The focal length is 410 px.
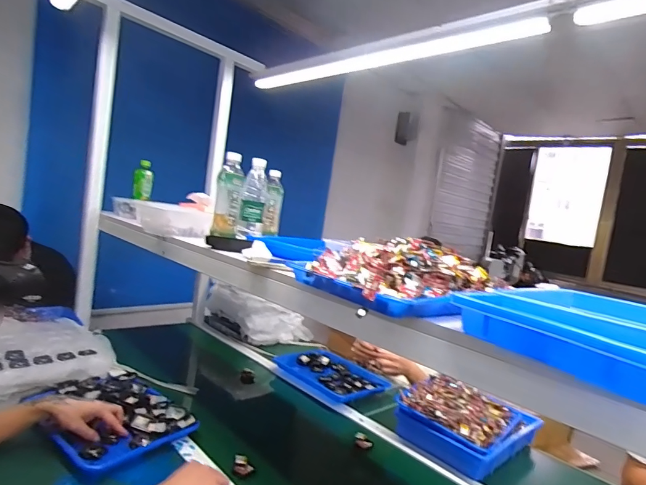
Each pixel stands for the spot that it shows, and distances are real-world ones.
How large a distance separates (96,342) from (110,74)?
2.613 feet

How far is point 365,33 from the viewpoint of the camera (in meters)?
1.82

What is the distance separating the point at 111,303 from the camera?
1908mm

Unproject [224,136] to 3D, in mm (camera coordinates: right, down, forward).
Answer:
(-373, -401, 1549)

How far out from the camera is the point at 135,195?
4.789 feet

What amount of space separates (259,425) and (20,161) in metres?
1.40

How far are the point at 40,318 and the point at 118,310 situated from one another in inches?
27.44

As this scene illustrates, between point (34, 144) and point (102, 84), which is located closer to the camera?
point (102, 84)

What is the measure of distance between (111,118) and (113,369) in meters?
0.76

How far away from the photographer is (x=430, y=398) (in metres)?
1.03

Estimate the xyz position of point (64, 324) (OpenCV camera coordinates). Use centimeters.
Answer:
(-72.5, 22.9, 114.7)

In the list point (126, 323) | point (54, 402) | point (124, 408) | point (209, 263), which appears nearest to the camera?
point (54, 402)

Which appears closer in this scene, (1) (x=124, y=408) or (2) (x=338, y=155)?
(1) (x=124, y=408)

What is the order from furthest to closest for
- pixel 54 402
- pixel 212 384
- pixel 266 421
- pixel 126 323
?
pixel 126 323 → pixel 212 384 → pixel 266 421 → pixel 54 402

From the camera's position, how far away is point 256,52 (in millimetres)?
1588

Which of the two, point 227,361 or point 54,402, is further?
point 227,361

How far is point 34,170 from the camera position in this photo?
5.912 ft

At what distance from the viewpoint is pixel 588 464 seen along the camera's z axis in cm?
210.2

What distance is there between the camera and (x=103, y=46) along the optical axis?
1.21 metres

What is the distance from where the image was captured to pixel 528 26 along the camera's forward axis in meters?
0.96

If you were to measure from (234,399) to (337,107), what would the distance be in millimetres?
1837

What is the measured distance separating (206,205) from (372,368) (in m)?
0.79

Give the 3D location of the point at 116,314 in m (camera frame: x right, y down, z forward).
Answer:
(-0.988, 0.343, 1.953)
